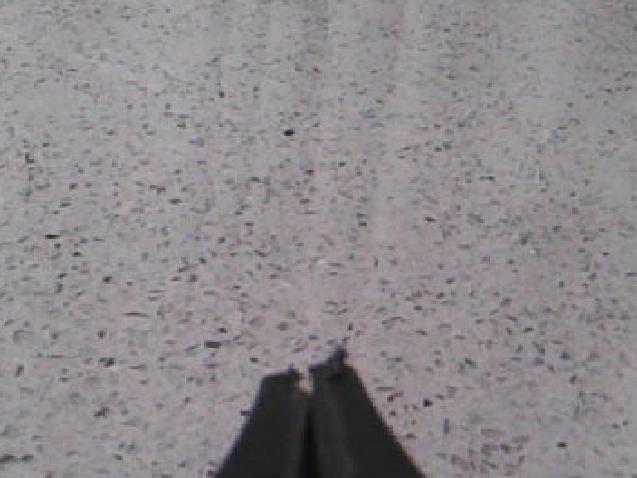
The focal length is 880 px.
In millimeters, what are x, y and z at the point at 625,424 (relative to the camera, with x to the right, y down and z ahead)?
(60, 36, 176)

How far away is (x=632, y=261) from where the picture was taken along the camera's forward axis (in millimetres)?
215

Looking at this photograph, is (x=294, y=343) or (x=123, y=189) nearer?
(x=294, y=343)

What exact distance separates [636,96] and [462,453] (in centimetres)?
15.7

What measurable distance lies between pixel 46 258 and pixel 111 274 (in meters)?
0.016

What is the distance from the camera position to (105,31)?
0.283m

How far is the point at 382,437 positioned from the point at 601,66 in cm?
22.9

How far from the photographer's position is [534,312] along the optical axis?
19.8 centimetres

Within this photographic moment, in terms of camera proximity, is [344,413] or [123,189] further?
[123,189]

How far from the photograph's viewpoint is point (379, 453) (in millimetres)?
91

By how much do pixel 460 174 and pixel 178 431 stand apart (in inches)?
4.30

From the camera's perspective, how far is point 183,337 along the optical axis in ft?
0.604

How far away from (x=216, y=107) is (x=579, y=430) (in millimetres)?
135

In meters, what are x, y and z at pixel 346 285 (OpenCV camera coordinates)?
(0.006, 0.010, 0.200)

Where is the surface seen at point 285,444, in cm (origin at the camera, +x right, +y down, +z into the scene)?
(-0.3, 2.1, 9.3)

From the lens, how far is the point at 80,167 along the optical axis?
226 millimetres

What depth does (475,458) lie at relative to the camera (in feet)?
0.548

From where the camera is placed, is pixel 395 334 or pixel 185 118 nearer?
pixel 395 334

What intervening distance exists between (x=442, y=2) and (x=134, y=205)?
0.159 meters

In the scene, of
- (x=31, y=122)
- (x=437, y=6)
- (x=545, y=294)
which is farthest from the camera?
(x=437, y=6)

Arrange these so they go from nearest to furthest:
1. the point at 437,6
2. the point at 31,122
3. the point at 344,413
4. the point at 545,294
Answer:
the point at 344,413
the point at 545,294
the point at 31,122
the point at 437,6

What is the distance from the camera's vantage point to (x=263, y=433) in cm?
9.6

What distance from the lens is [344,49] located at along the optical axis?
0.942ft
